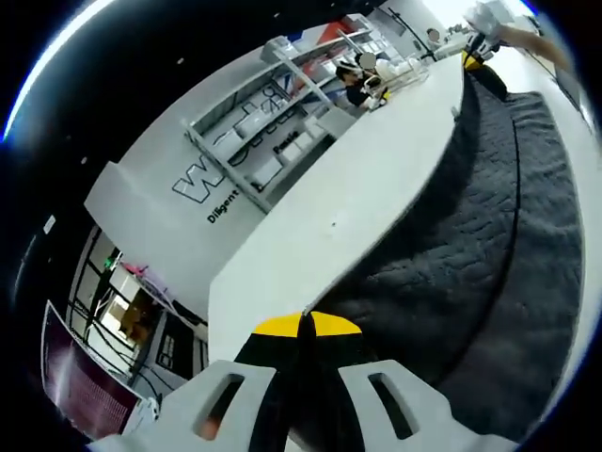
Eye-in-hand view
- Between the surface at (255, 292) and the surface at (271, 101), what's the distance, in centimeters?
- Approximately 295.5 centimeters.
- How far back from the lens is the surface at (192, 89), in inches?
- It's about 80.5 inches away.
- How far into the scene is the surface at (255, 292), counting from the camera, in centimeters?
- The surface at (255, 292) sits about 49.0 centimeters away.
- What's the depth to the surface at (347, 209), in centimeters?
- That's 45.1 centimeters.
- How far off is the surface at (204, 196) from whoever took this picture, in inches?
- The camera is 91.3 inches from the surface at (204, 196).
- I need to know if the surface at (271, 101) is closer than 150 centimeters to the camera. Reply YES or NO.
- NO.
